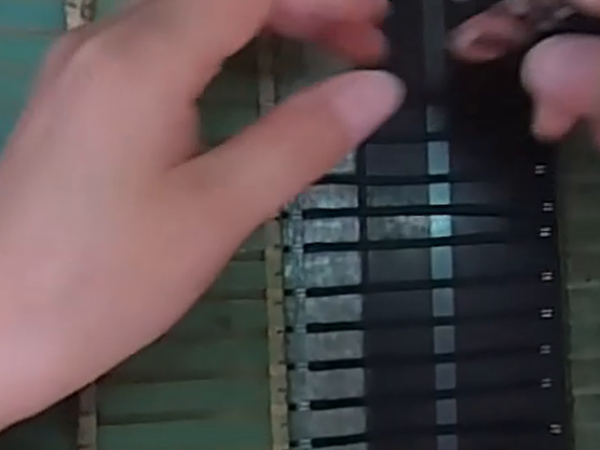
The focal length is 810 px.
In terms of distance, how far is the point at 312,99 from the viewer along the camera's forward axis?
0.19m

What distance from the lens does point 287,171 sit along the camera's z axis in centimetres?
18.9

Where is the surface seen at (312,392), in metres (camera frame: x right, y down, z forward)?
(0.005, 0.054, 0.256)

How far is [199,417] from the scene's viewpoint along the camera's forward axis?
9.81 inches

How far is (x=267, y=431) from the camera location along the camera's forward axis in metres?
0.25

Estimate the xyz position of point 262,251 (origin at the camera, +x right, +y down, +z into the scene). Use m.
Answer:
(-0.011, 0.009, 0.254)

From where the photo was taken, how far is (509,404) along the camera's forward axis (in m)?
0.26

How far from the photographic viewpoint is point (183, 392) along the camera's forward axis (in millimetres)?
249

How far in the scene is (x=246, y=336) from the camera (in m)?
0.25

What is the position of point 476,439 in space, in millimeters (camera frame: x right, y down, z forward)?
(59, 71, 261)

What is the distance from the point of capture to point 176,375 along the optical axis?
249mm

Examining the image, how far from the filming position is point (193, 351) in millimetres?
250
